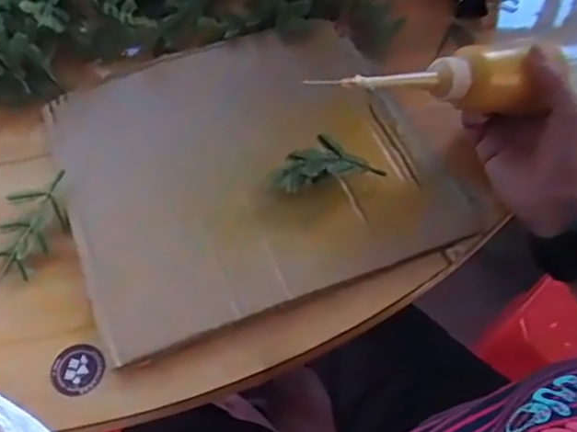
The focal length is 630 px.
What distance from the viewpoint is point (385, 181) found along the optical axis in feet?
1.561

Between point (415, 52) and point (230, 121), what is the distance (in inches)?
7.09

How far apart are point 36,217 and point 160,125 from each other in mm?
123

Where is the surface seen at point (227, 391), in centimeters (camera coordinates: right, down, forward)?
(-4.0, 11.5, 41.0)

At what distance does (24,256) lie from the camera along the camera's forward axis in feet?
1.446

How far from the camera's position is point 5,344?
42.6 cm

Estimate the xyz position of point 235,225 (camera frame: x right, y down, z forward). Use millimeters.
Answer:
(-39, 7, 457)

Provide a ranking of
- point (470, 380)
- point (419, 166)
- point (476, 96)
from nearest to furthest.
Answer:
point (476, 96)
point (419, 166)
point (470, 380)

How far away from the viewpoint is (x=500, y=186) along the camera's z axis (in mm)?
476

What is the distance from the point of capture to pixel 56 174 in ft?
1.540

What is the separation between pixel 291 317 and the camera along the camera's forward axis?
1.388 feet

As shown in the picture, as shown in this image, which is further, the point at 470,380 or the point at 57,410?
the point at 470,380

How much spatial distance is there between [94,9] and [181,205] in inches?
8.59

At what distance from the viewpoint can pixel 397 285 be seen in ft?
1.458

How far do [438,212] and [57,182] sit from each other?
11.36 inches

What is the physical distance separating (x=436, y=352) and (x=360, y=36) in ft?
1.071

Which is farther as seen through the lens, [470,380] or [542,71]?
[470,380]

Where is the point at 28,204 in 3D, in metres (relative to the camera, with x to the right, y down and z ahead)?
(-0.190, -0.008, 0.455)

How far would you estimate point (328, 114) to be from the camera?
514 mm

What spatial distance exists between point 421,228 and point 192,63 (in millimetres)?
246

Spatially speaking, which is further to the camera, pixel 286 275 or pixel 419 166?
pixel 419 166

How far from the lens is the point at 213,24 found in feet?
1.839

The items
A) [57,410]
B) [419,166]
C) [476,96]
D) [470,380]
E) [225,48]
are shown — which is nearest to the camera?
[57,410]
